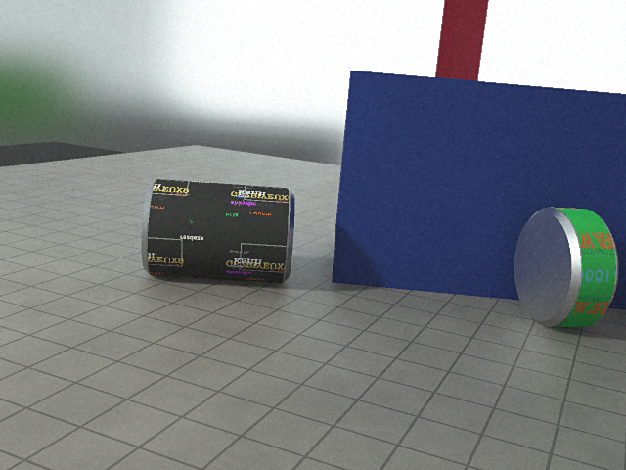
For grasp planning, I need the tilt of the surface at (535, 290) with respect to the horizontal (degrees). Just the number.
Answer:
90
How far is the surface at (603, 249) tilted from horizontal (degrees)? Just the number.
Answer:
57
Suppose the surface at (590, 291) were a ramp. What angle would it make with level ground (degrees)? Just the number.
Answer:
85
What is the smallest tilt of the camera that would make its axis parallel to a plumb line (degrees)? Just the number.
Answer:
77
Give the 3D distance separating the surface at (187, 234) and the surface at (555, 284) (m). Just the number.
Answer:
0.260
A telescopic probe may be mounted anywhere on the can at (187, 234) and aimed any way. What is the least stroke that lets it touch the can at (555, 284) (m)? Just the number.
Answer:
0.170
